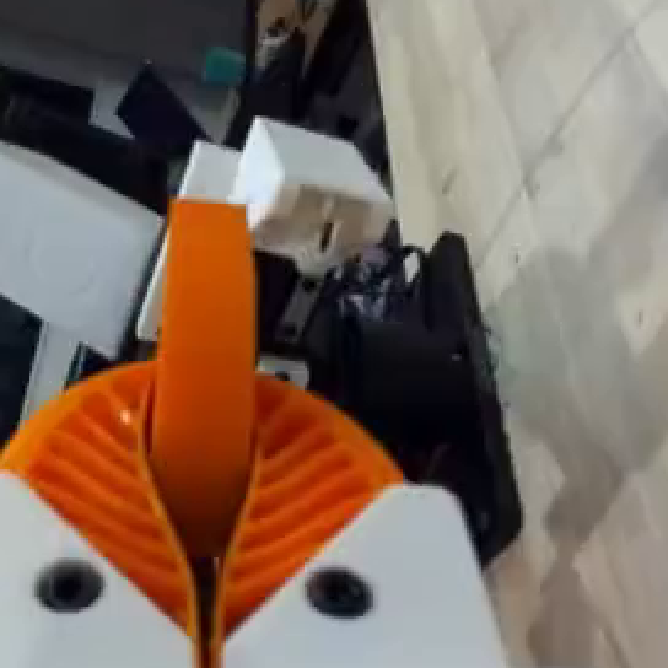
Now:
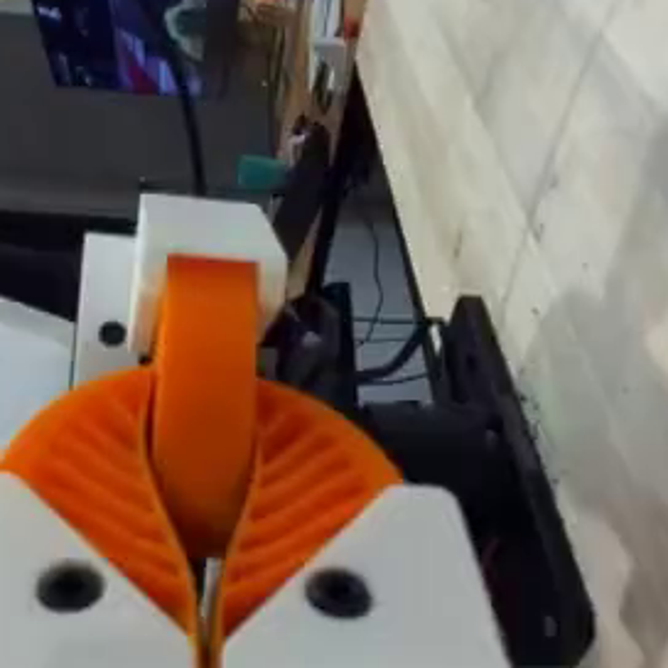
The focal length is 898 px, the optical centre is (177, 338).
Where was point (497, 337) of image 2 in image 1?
[473, 275]
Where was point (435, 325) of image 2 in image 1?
[414, 253]
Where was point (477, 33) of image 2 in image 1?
out of view
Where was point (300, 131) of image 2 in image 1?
[277, 33]
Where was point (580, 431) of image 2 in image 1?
[539, 367]
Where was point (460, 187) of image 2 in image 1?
[459, 133]
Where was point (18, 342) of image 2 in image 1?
[99, 212]
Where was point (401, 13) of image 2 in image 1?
out of view
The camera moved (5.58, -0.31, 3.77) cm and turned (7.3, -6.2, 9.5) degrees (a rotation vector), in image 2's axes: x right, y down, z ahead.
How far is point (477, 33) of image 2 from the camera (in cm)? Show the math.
Same point in image 1: out of view, so can't triangulate
Depth ≈ 50.2 cm
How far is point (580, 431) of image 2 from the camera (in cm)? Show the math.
Same point in image 1: (539, 367)
Lens distortion: small
Without the rotation = (539, 367) rotated by (-7.3, 6.2, -9.5) degrees = (670, 414)
Parallax in x = 670 - 580 = 90 px
Pixels from centre = 670 - 177 = 493 px
Depth = (focal length × move right - pixels from centre × move ahead) / parallax = (898 × 5.58 - 493 × 3.77) / 90 = (5010.84 - 1858.61) / 90 = 3152.23 / 90 = 35.0 cm
